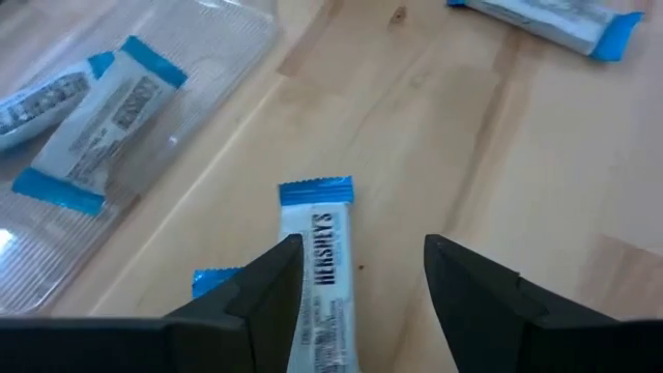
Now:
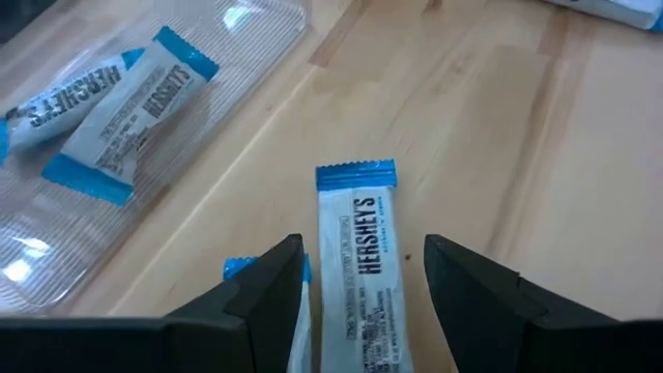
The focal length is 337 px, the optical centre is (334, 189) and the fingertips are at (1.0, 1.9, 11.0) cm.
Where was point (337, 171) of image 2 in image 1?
[298, 187]
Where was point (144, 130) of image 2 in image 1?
[114, 142]
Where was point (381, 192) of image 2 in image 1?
[339, 207]
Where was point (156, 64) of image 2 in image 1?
[124, 77]
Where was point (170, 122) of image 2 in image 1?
[140, 131]
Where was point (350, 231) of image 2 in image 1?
[309, 245]
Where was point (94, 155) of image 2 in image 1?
[65, 169]
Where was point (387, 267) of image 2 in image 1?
[340, 279]
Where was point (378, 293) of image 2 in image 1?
[331, 302]
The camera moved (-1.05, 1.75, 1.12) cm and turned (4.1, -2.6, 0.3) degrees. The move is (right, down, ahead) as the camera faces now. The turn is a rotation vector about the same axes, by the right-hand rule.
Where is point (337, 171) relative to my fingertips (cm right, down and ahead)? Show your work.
Same point in image 1: (298, 187)
Lens distortion: small
Corrected for the turn = (298, 187) rotated by (-4.1, 2.6, -0.3) degrees = (313, 211)
Disparity in y = 211 - 171 = 40 px
Pixels from centre = 211 - 189 = 22 px
Depth = (focal length * move down - pixels from centre * move ahead) / disparity = (337 * 1.75 - 22 * 1.12) / 40 = (589.75 - 24.64) / 40 = 565.11 / 40 = 14.1 cm
Right of the camera = (x - centre x) * depth / focal length = (337 - 334) * 14.1 / 337 = 0.1 cm
Down from the camera = (y - centre y) * depth / focal length = (171 - 189) * 14.1 / 337 = -0.8 cm
From the fingertips = (right, down, depth) - fingertips = (0.1, -0.8, 14.1) - (1.0, 1.9, 11.0) = (-0.9, -2.7, 3.1) cm
If I closed now, would that point be between the fingertips? no
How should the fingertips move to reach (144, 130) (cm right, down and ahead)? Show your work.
Same point in image 1: (114, 142)
Lens distortion: small
Corrected for the turn = (114, 142) rotated by (-4.1, 2.6, -0.3) degrees = (136, 168)
Disparity in y = 168 - 130 = 38 px
Pixels from centre = 168 - 189 = -21 px
Depth = (focal length * move down - pixels from centre * move ahead) / disparity = (337 * 1.75 - (-21) * 1.12) / 38 = (589.75 - (-23.52)) / 38 = 613.27 / 38 = 16.1 cm
Right of the camera = (x - centre x) * depth / focal length = (144 - 334) * 16.1 / 337 = -9.1 cm
Down from the camera = (y - centre y) * depth / focal length = (130 - 189) * 16.1 / 337 = -2.8 cm
From the fingertips = (right, down, depth) - fingertips = (-9.1, -2.8, 16.1) - (1.0, 1.9, 11.0) = (-10.1, -4.7, 5.1) cm
If I closed now, would that point be between the fingertips? no
